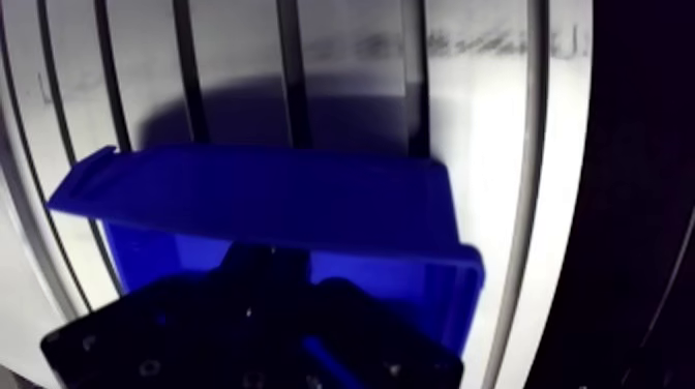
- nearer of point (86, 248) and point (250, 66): point (250, 66)
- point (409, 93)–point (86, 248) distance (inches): 9.1
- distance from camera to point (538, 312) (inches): 7.4
